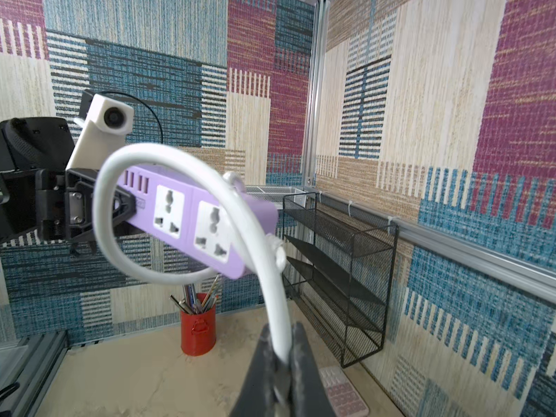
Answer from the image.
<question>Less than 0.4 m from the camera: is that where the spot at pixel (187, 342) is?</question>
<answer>No.</answer>
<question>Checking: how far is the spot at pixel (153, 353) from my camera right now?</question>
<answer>0.625 m.</answer>
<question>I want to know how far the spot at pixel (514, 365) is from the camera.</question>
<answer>0.359 m.</answer>
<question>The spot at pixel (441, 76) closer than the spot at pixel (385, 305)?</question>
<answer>Yes.</answer>
